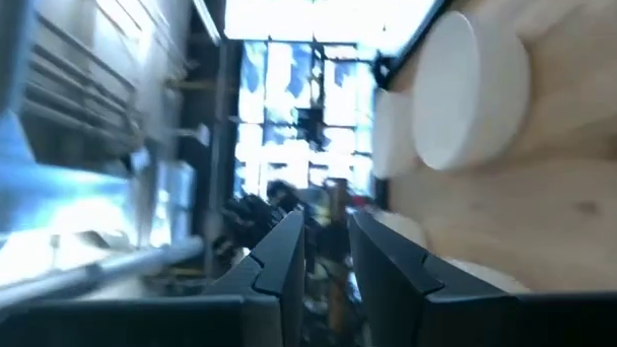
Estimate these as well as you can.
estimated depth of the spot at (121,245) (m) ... 3.3
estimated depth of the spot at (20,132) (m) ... 1.8
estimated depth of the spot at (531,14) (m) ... 0.3
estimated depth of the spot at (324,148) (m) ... 4.1
